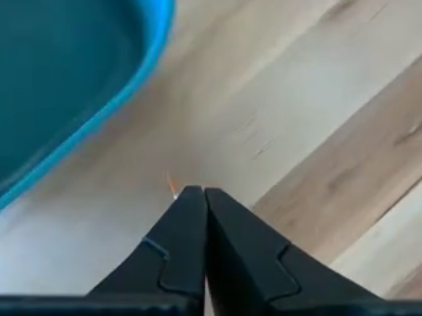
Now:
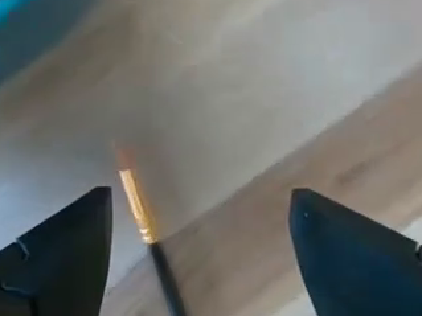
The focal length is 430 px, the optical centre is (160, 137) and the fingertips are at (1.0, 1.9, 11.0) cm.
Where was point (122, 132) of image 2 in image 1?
[168, 168]
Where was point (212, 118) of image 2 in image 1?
[232, 150]
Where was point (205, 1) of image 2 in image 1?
[218, 68]
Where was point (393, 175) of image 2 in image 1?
[367, 179]
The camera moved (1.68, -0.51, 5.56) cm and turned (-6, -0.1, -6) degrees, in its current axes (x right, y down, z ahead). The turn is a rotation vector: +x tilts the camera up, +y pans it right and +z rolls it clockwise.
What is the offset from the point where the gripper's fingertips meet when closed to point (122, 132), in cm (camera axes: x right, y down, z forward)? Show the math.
Match in image 1: (168, 168)
Lens distortion: small
Corrected for the turn = (168, 168) rotated by (6, 0.1, 6) degrees = (168, 124)
Disparity in x = 168 - 122 = 46 px
Pixels from centre = 168 - 160 = 8 px
Depth = (focal length * move right - pixels from centre * move ahead) / disparity = (430 * 1.68 - 8 * 5.56) / 46 = (722.4 - 44.48) / 46 = 677.92 / 46 = 14.7 cm
Right of the camera = (x - centre x) * depth / focal length = (122 - 160) * 14.7 / 430 = -1.3 cm
Down from the camera = (y - centre y) * depth / focal length = (132 - 137) * 14.7 / 430 = -0.2 cm
Offset = (right, down, depth) - fingertips = (-1.3, -0.2, 14.7) - (1.0, 1.9, 11.0) = (-2.3, -2.1, 3.7) cm
Would the fingertips close on that exact spot? no
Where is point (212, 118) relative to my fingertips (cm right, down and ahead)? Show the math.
Match in image 1: (232, 150)
Lens distortion: small
Corrected for the turn = (232, 150) rotated by (6, 0.1, 6) degrees = (233, 113)
Disparity in x = 233 - 212 = 21 px
Pixels from centre = 233 - 160 = 73 px
Depth = (focal length * move right - pixels from centre * move ahead) / disparity = (430 * 1.68 - 73 * 5.56) / 21 = (722.4 - 405.88) / 21 = 316.52 / 21 = 15.1 cm
Right of the camera = (x - centre x) * depth / focal length = (212 - 160) * 15.1 / 430 = 1.8 cm
Down from the camera = (y - centre y) * depth / focal length = (118 - 137) * 15.1 / 430 = -0.7 cm
Offset = (right, down, depth) - fingertips = (1.8, -0.7, 15.1) - (1.0, 1.9, 11.0) = (0.8, -2.6, 4.1) cm
Would the fingertips close on that exact spot? no
